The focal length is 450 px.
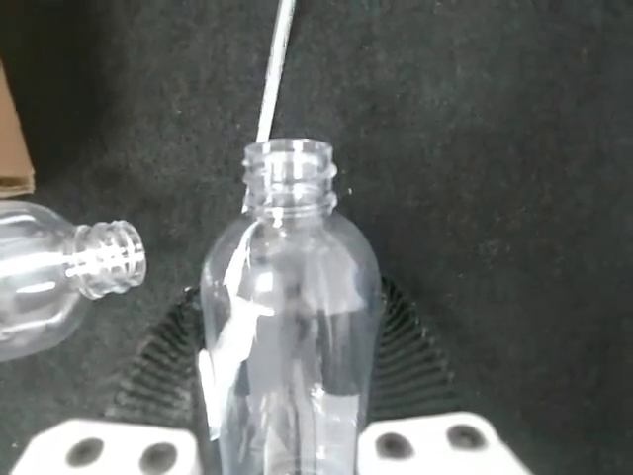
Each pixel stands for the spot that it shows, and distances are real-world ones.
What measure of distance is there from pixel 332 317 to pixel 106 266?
0.206 ft

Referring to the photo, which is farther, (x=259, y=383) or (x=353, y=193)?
(x=353, y=193)

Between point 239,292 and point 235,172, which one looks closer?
point 239,292

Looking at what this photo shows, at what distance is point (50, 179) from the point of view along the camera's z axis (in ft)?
0.459

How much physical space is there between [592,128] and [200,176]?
0.399 ft

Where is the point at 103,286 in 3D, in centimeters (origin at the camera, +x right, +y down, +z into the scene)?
(-5.7, 1.5, 12.4)

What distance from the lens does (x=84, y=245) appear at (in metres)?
0.122

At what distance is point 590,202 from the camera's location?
0.141 m

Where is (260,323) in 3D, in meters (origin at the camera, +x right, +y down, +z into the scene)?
(-0.012, 0.022, 0.108)

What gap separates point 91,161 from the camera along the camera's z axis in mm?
139

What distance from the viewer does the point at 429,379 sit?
91mm

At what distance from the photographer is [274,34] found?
0.135 meters

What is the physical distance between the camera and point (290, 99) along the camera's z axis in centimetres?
13.7

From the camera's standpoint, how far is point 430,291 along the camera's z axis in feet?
0.472

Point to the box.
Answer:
[11, 130]

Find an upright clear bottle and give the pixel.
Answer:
(291, 327)

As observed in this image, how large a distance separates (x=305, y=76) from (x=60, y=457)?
11.2cm

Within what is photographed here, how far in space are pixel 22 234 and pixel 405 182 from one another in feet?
0.357

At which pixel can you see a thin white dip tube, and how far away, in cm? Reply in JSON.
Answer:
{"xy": [277, 69], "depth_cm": 13.6}
